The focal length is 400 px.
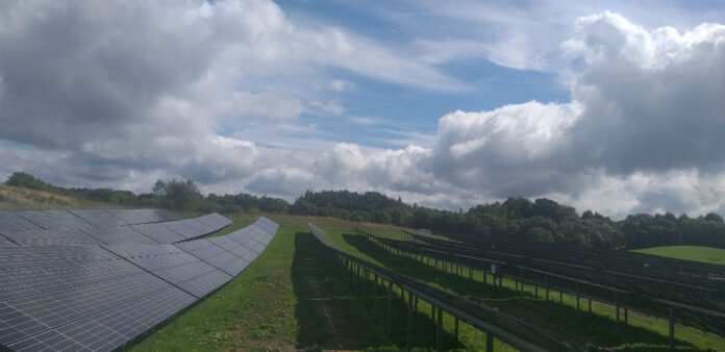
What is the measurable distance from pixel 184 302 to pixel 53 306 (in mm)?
5352

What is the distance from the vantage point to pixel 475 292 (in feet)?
80.0

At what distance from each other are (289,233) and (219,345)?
55.1 meters

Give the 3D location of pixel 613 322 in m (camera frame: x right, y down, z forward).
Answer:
(11.11, 6.49, 17.77)

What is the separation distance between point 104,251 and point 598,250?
187 ft

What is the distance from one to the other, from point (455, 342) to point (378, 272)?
16.7 feet

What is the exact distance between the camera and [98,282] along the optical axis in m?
12.7

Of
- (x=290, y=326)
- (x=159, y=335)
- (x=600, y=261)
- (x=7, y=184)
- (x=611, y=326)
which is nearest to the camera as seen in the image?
(x=159, y=335)

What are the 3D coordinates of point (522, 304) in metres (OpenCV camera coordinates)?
(8.69, 6.99, 21.78)

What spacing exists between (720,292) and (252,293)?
76.1 ft

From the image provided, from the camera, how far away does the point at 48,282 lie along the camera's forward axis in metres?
11.1

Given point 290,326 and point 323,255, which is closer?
point 290,326

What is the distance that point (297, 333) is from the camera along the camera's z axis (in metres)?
13.5

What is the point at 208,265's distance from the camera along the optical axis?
885 inches

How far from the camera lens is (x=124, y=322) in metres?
10.9

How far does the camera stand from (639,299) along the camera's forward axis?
16.4 m

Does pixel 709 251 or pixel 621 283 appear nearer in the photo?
pixel 621 283

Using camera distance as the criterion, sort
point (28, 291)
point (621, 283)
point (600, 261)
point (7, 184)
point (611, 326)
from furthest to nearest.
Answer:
point (7, 184)
point (600, 261)
point (621, 283)
point (611, 326)
point (28, 291)

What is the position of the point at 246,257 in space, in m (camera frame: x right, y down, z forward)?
(-8.95, 6.30, 30.89)

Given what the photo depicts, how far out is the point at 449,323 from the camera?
15.0 meters

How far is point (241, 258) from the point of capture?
2945 centimetres

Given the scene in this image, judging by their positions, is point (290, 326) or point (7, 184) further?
point (7, 184)

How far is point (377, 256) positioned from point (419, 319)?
29.6 m
